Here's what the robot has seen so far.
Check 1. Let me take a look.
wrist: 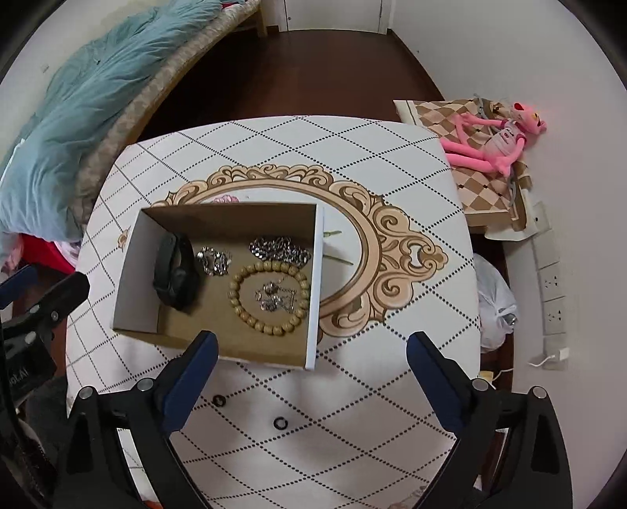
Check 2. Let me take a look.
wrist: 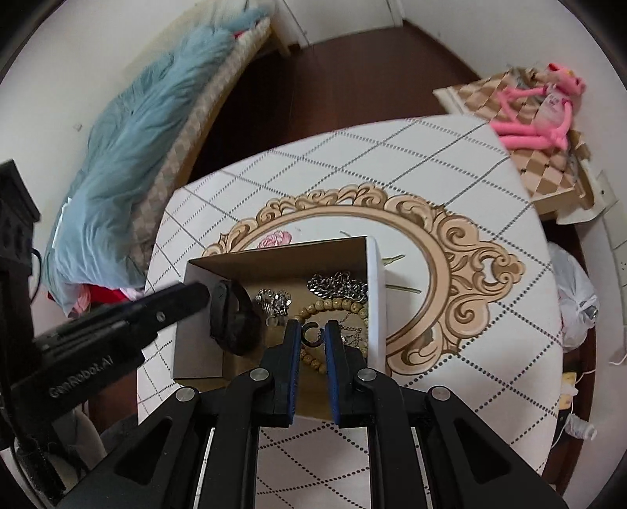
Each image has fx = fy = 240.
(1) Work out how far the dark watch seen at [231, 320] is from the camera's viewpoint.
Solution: The camera sees the dark watch seen at [231, 320] at a depth of 20.9 cm.
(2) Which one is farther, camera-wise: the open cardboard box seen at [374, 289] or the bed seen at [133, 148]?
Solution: Of the open cardboard box seen at [374, 289] and the bed seen at [133, 148], the one with the larger depth is the bed.
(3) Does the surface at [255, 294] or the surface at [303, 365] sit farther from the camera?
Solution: Of the surface at [255, 294] and the surface at [303, 365], the camera is farther from the surface at [255, 294].
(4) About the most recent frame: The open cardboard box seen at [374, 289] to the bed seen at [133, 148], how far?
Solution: The bed seen at [133, 148] lies at a distance from the open cardboard box seen at [374, 289] of about 63.5 cm.
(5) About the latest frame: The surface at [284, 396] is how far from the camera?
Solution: In camera coordinates, the surface at [284, 396] has a depth of 7.0 cm.
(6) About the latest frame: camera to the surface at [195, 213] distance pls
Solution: The picture puts the surface at [195, 213] at a depth of 35.5 cm.
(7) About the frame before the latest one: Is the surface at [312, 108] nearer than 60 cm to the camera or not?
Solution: No
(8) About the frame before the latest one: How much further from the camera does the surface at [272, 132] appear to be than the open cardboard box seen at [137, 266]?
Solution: From the viewpoint, the surface at [272, 132] is farther than the open cardboard box seen at [137, 266] by approximately 10.7 cm.
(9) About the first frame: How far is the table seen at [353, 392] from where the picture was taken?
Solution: The camera sees the table seen at [353, 392] at a depth of 20.1 cm.
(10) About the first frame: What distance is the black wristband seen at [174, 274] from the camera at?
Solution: Looking through the camera, the black wristband seen at [174, 274] is about 19.6 cm away.
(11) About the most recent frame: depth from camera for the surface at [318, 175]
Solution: From the lens, the surface at [318, 175] is about 27.9 cm away.
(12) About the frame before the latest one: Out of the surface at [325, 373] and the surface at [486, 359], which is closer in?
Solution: In the comparison between the surface at [325, 373] and the surface at [486, 359], the closer to the camera is the surface at [325, 373].
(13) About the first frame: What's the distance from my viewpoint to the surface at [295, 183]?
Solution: Seen from the camera, the surface at [295, 183] lies at a depth of 26.8 cm.
